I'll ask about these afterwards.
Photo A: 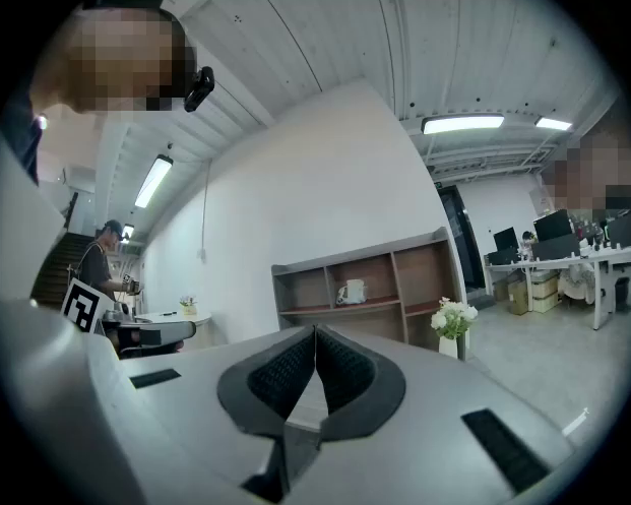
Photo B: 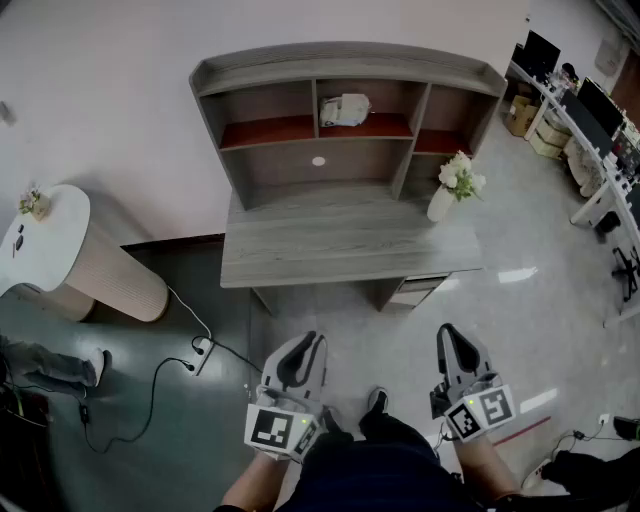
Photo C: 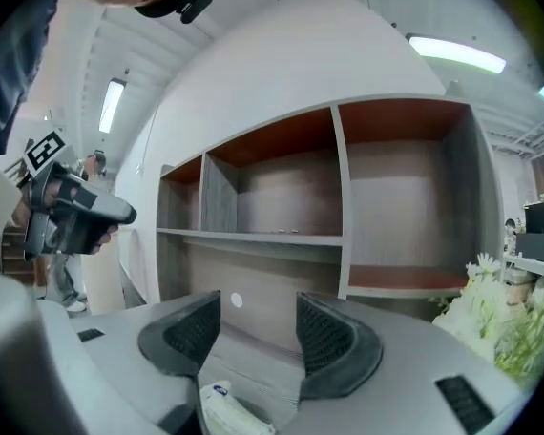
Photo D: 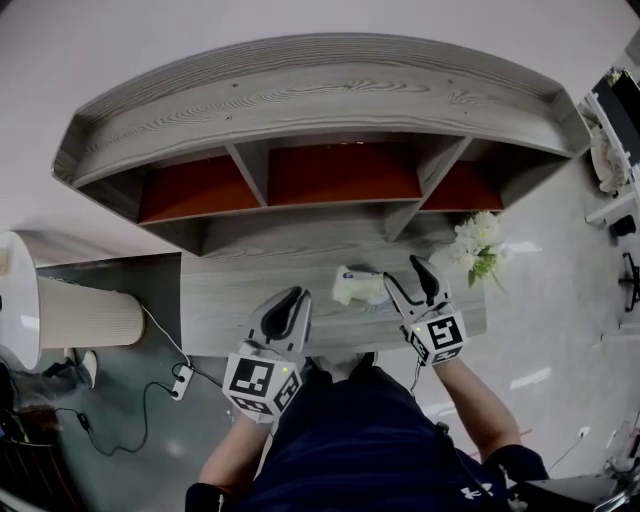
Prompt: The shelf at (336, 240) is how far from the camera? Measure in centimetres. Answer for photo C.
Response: 18.5 cm

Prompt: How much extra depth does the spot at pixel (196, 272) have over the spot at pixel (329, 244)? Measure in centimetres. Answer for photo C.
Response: 32.4 cm

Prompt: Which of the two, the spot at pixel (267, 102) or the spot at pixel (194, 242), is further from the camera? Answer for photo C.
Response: the spot at pixel (194, 242)

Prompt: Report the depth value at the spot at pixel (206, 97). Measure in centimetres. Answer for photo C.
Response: 61.7 cm

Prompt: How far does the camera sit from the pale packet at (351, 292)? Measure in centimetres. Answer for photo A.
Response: 70.0 cm

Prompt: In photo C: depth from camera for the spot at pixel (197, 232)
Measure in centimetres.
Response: 32.4 cm

